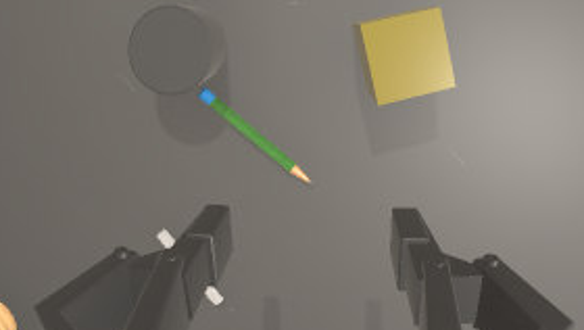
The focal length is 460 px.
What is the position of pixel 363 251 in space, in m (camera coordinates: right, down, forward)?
(0.047, 0.058, 0.301)

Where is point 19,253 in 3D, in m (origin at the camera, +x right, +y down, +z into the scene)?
(-0.211, 0.074, 0.315)

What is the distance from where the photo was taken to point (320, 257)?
303mm

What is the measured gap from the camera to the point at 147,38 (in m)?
0.222

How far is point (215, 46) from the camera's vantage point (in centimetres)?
23.0

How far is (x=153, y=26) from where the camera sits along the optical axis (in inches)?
8.64

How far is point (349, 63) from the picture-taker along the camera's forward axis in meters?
0.262

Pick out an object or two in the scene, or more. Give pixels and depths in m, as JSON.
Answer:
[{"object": "pencil", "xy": [251, 134], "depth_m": 0.271}, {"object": "block", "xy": [403, 55], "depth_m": 0.219}]

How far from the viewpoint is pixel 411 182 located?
0.285m

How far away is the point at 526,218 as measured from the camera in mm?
292

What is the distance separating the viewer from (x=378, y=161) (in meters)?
0.281
